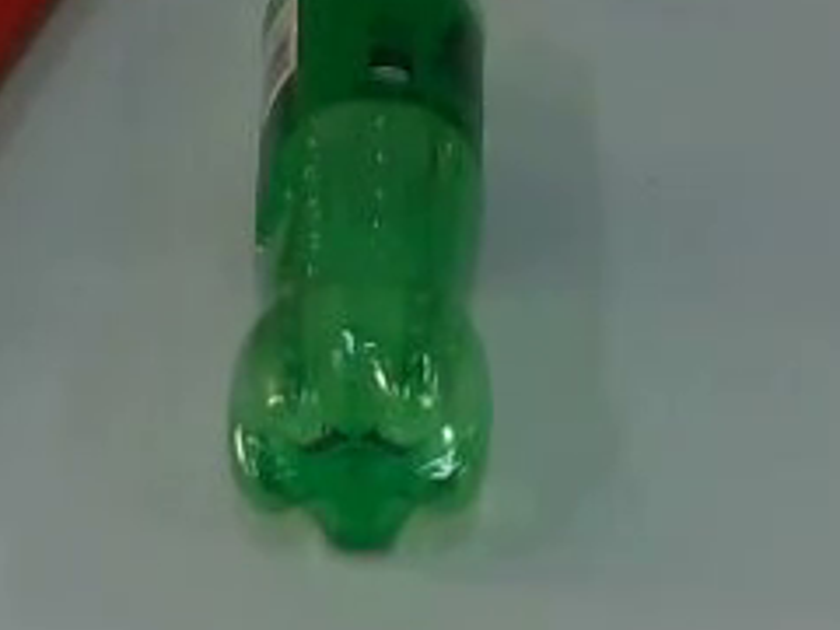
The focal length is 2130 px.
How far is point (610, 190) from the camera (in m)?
0.585
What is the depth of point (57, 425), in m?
0.537
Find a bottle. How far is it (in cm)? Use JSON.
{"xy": [358, 390], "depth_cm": 47.4}
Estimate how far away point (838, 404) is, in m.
0.529
